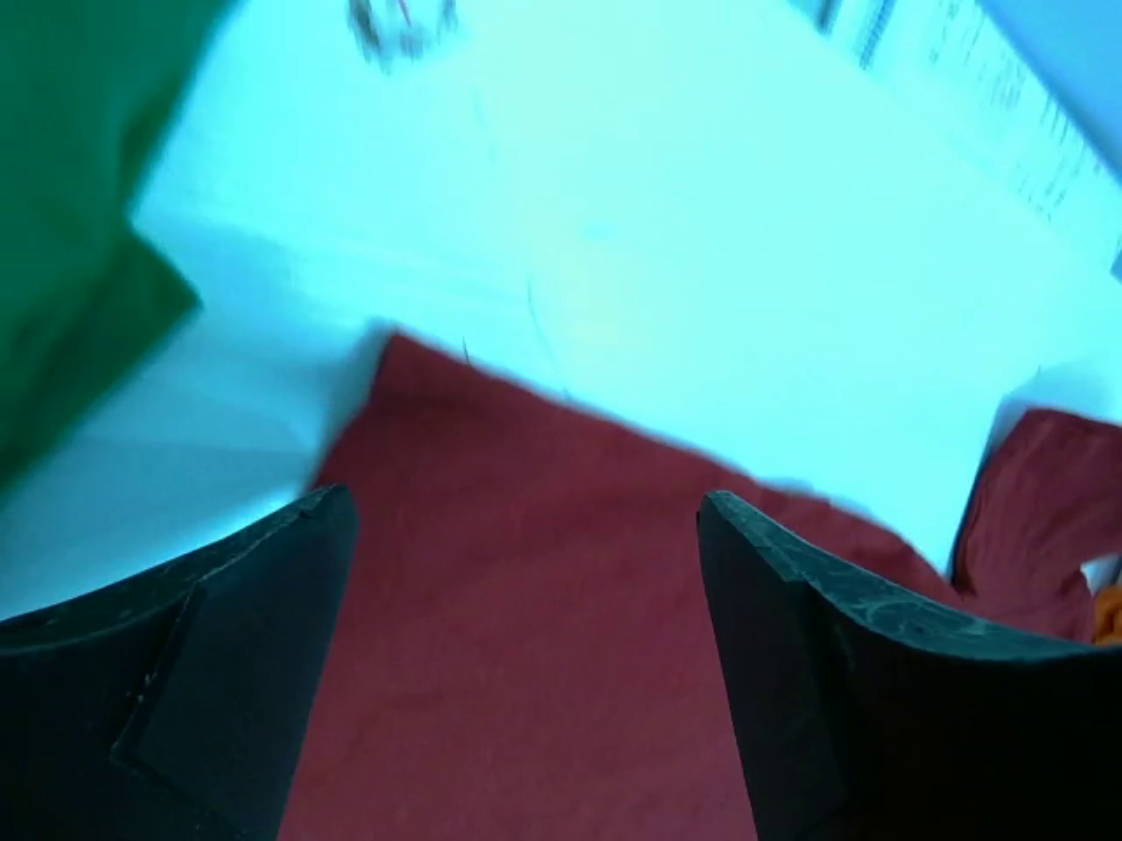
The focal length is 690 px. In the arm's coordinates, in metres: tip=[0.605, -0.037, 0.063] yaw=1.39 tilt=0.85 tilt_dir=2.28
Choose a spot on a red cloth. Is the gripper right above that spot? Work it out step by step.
Red cloth: pixel (528, 614)
Spot straight below the gripper: (443, 461)
Error right in the picture ≈ 0.027 m
Error up in the picture ≈ -0.055 m
Picture right, in the arm's axes = (cos(yaw), sin(yaw)) = (cos(1.39), sin(1.39)) = (0.180, 0.984)
Picture up, in the arm's axes = (-sin(yaw), cos(yaw)) = (-0.984, 0.180)
Move = error right × picture right + error up × picture up = 0.027 × (0.180, 0.984) + (-0.055) × (-0.984, 0.180) = (0.059, 0.017) m
Goal = tip + move = (0.605, -0.037) + (0.059, 0.017) = (0.664, -0.020) m
Length of the move = √(0.059² + 0.017²) = 0.061 m
Lined up (within 0.02 m)? 0.061 ≥ 0.02, so no
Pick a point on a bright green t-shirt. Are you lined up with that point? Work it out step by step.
Bright green t-shirt: pixel (71, 263)
Spot straight below the gripper: (443, 461)
Error right in the picture ≈ -0.074 m
Error up in the picture ≈ 0.051 m
Picture right, in the arm's axes = (cos(yaw), sin(yaw)) = (cos(1.39), sin(1.39)) = (0.180, 0.984)
Picture up, in the arm's axes = (-sin(yaw), cos(yaw)) = (-0.984, 0.180)
Move = error right × picture right + error up × picture up = -0.074 × (0.180, 0.984) + 0.051 × (-0.984, 0.180) = (-0.064, -0.064) m
Goal = tip + move = (0.605, -0.037) + (-0.064, -0.064) = (0.541, -0.101) m
Length of the move = √((-0.064)² + (-0.064)²) = 0.091 m
Lined up (within 0.02 m)? 0.091 ≥ 0.02, so no
